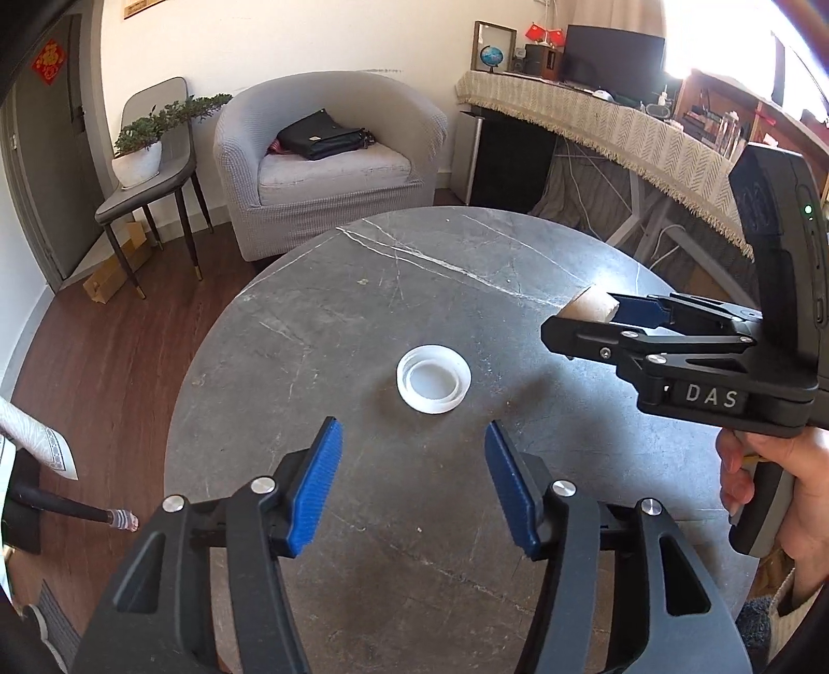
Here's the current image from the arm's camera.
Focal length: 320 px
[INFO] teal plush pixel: No teal plush in view.
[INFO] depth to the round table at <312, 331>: 7.9in.
